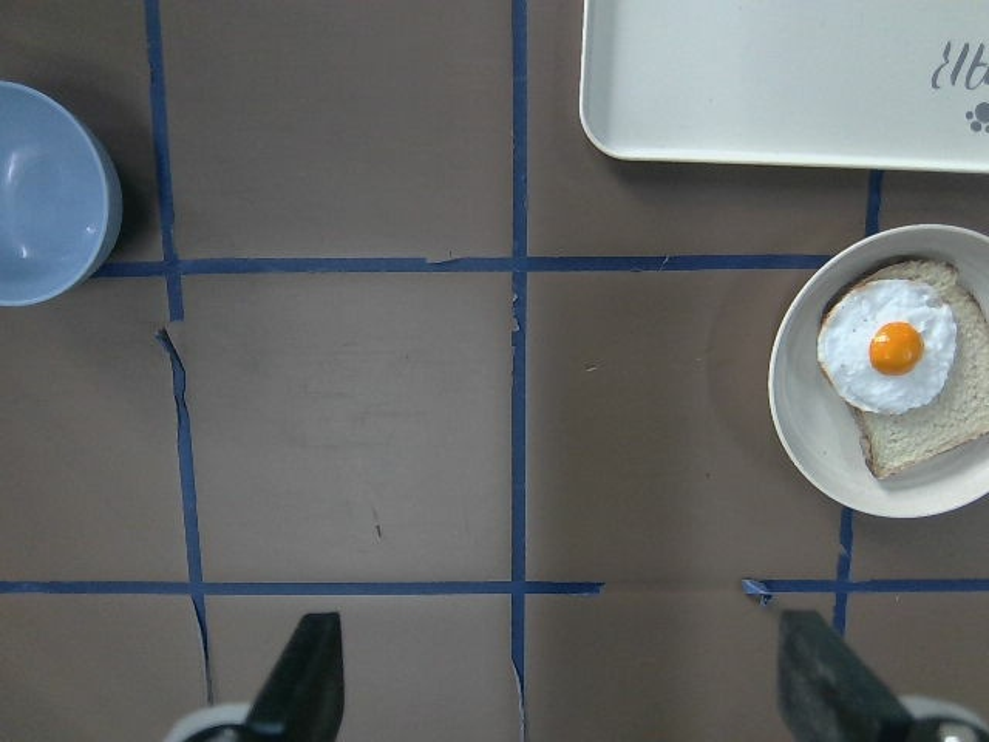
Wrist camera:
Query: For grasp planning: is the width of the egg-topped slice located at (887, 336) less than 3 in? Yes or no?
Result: no
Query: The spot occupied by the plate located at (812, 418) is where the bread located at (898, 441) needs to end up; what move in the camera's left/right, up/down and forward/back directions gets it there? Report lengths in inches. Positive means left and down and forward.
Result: [2.2, -0.6, 0.3]
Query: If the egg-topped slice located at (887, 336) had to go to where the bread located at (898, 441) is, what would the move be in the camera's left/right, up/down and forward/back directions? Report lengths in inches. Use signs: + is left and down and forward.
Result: [-0.8, 2.8, 1.0]
